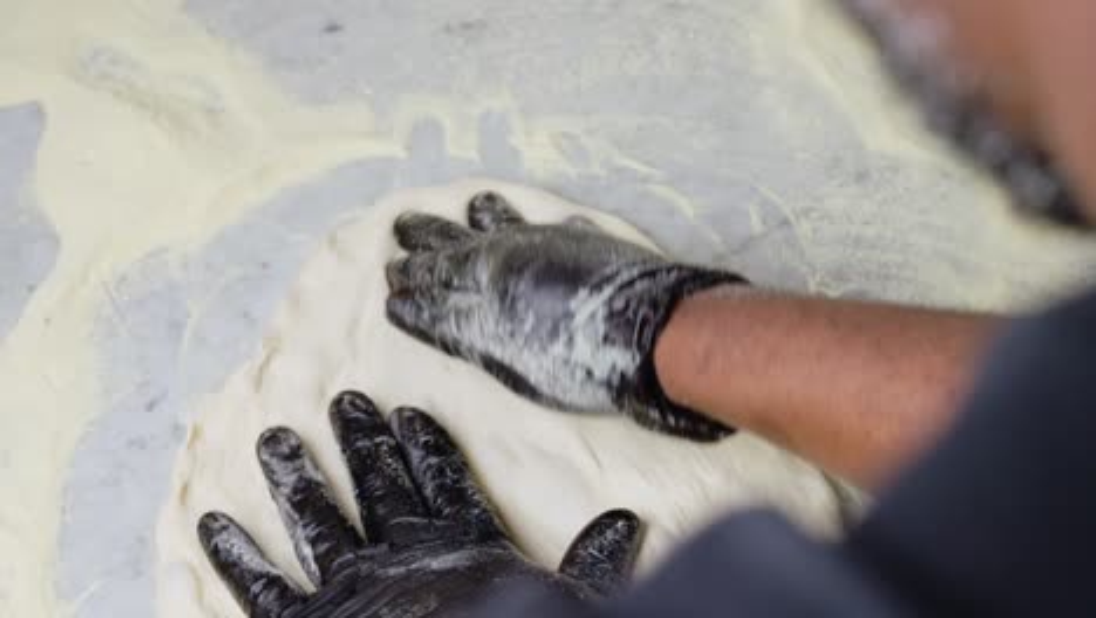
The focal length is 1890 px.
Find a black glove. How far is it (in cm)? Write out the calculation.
Location: (549, 310)
Endpoints: (399, 239), (727, 431)
Size in pixels = sqrt((727 - 399)^2 + (431 - 239)^2) = 380 px
True size: about 20.0 cm
Depth = focal length * true size / size in pixels = 1890 * 20.0 / 380 = 99.5 cm
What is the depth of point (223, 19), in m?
1.274
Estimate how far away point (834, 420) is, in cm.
92.6
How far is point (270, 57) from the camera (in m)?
1.255
